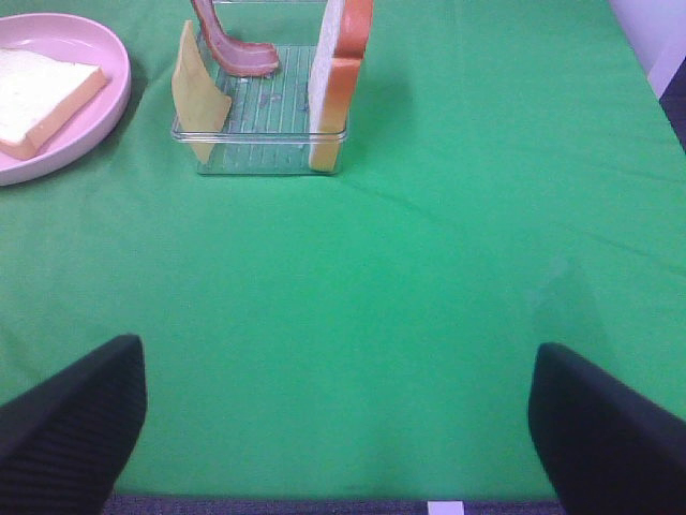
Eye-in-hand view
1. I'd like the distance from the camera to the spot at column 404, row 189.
0.424 m.
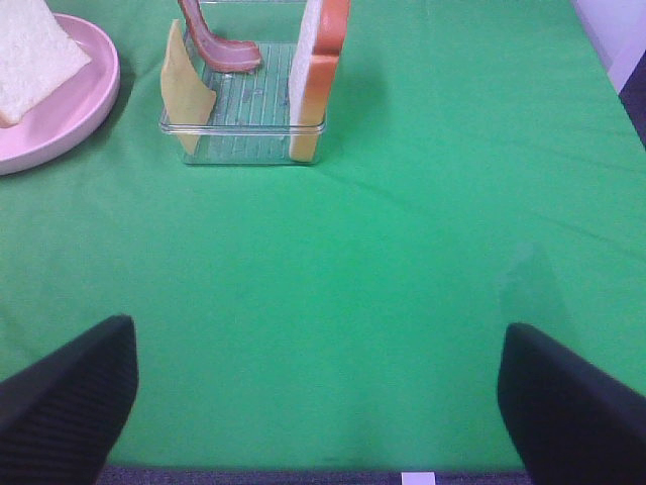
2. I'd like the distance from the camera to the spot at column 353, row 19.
0.554 m.
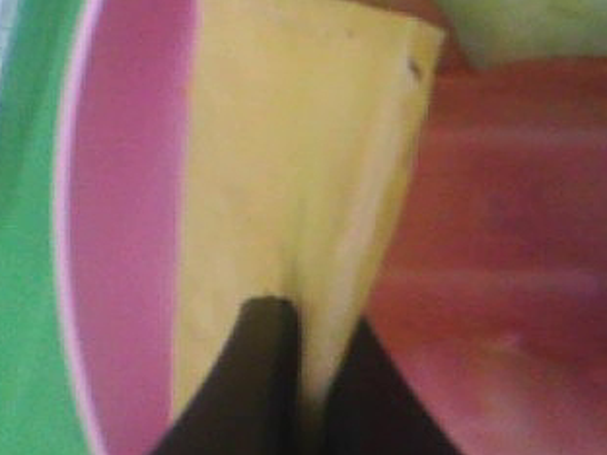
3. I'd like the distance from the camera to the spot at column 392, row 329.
0.154 m.
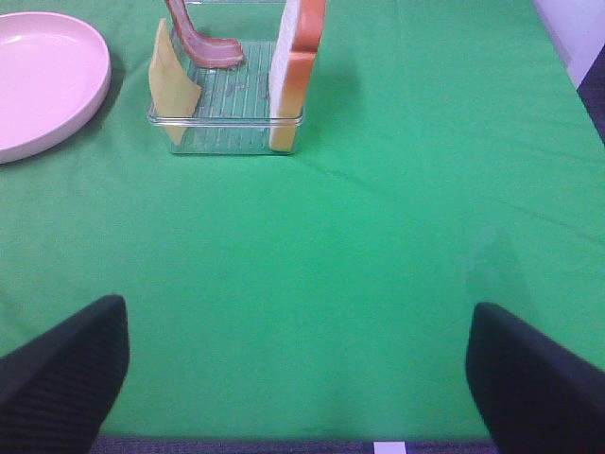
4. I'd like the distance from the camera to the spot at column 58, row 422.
0.087 m.
